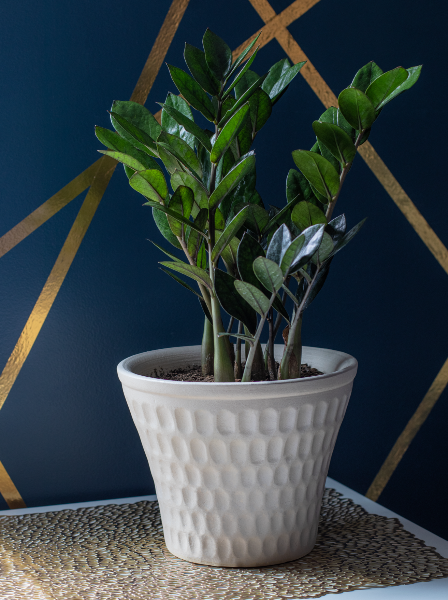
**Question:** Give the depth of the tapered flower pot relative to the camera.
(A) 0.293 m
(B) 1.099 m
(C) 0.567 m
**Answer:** C

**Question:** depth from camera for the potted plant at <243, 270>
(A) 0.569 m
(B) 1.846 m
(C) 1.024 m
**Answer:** A

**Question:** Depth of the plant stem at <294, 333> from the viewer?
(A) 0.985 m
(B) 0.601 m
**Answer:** B

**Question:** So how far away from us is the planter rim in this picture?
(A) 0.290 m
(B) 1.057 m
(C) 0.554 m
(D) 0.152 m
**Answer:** C

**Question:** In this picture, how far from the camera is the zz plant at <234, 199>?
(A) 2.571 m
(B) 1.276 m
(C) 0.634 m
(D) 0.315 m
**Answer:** C

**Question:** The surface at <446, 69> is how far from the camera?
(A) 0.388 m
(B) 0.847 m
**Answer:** B

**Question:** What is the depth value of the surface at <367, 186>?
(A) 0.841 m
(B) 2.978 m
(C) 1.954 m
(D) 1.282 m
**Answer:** A

